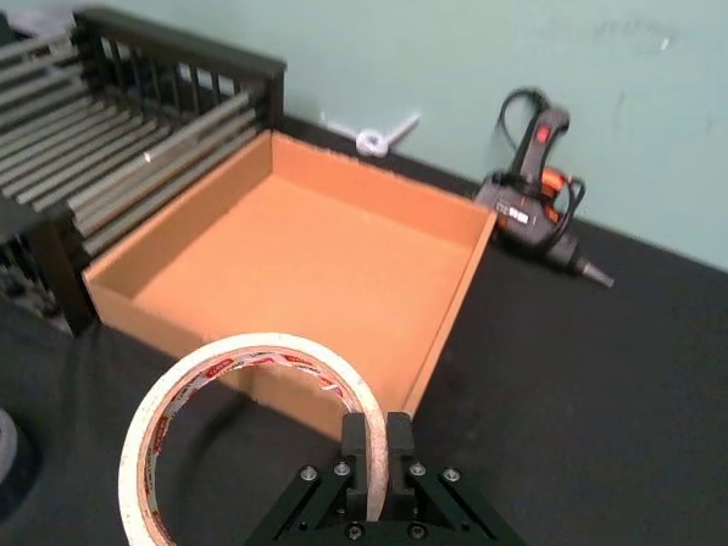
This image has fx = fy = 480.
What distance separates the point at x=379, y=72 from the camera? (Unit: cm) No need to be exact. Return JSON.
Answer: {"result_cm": 43}
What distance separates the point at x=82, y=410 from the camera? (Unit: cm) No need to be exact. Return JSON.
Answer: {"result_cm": 25}
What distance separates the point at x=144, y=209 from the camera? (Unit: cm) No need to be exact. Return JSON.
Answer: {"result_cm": 30}
